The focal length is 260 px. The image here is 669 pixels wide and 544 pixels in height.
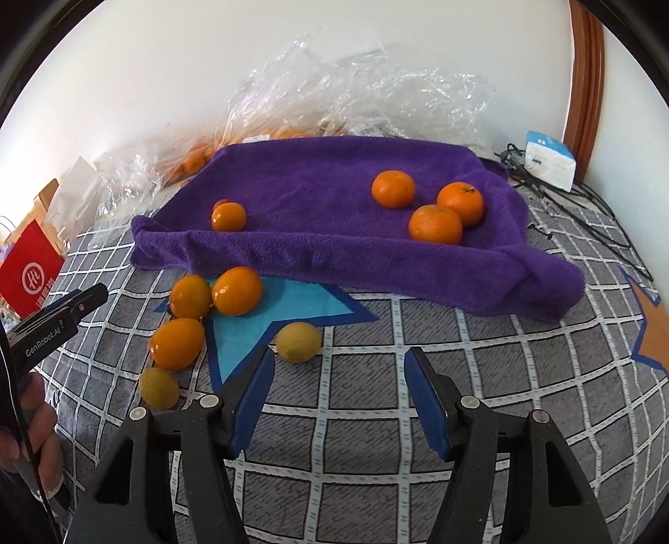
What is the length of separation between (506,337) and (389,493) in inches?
4.60

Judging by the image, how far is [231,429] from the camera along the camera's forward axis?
64mm

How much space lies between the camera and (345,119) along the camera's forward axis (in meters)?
0.323

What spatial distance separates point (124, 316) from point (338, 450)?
0.212 meters

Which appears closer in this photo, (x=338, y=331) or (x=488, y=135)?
(x=338, y=331)

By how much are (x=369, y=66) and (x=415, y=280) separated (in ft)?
1.233

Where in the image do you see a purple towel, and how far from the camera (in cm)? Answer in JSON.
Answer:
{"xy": [335, 188], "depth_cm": 25.9}

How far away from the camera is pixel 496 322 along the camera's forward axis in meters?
0.149

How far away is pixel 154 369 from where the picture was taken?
0.399 feet

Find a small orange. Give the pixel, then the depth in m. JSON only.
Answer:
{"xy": [228, 216], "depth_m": 0.206}

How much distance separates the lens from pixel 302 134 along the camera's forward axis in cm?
34.3

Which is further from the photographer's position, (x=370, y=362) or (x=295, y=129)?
(x=295, y=129)

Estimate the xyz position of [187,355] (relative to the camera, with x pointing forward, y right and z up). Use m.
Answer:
(0.136, -0.094, -0.044)

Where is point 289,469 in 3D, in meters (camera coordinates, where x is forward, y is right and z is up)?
(0.103, -0.025, -0.091)

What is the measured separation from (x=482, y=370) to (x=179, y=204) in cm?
31.3

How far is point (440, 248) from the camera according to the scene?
14.6 cm

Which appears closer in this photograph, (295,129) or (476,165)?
(476,165)

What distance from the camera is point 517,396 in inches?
4.51

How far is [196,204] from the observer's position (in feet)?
0.822

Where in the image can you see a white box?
(550, 161)
